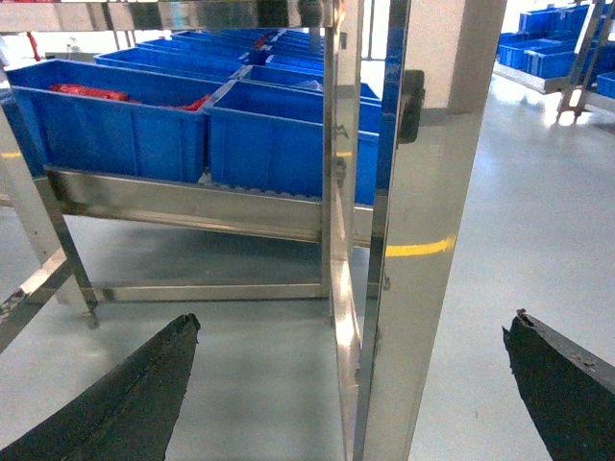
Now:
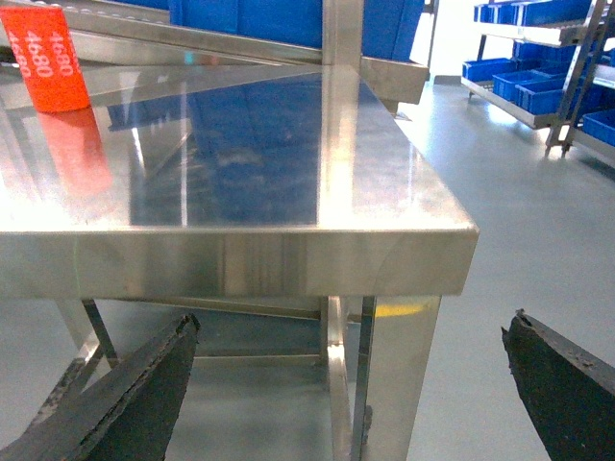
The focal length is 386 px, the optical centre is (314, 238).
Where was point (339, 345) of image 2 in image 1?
[344, 261]
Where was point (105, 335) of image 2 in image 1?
[76, 259]
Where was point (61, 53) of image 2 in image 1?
out of view
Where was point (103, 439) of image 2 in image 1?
on the gripper
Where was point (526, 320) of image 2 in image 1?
on the gripper
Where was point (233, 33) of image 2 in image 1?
out of view
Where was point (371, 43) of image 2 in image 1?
out of view
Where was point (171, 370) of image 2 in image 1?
on the gripper
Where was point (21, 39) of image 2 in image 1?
out of view
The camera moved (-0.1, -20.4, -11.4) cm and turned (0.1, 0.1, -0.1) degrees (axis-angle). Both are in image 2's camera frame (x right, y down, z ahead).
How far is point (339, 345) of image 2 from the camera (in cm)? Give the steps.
Match in image 1: (344, 261)
Lens distortion: small
Without the rotation = (344, 261) rotated by (-0.1, -0.1, 0.1) degrees = (343, 262)
Shift in y = 262 - 345 = -83 px
Pixels from centre = 262 - 238 = 24 px
Depth = (focal length * move down - pixels from centre * move ahead) / shift = (386 * (-20.4) - 24 * (-11.4)) / (-83) = (-7874.4 - (-273.6)) / (-83) = -7600.8 / (-83) = 91.6 cm
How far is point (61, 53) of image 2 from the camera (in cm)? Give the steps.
Match in image 1: out of view, so can't triangulate
Estimated depth ≈ 34.9 cm
